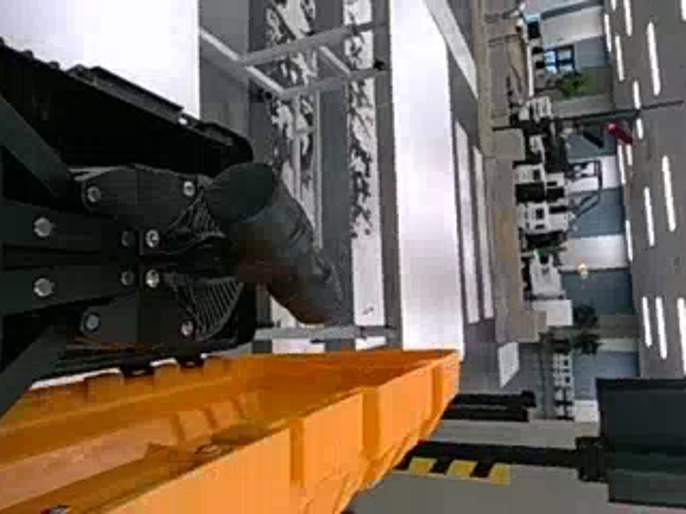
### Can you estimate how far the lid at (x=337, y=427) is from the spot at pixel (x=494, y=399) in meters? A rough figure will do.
About 2.5 meters

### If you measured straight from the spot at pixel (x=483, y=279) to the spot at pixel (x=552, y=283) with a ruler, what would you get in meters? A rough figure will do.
About 3.4 meters

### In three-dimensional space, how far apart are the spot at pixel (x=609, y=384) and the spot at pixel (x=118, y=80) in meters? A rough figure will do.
About 1.4 meters

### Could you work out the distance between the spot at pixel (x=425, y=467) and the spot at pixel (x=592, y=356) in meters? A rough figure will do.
About 9.8 meters

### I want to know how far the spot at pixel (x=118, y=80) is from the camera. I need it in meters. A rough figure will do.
About 0.3 meters

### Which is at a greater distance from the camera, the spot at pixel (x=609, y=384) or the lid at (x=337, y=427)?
The spot at pixel (x=609, y=384)

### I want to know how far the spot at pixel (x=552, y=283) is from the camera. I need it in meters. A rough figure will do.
About 8.3 meters

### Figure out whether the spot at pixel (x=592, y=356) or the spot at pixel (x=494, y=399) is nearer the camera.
The spot at pixel (x=494, y=399)

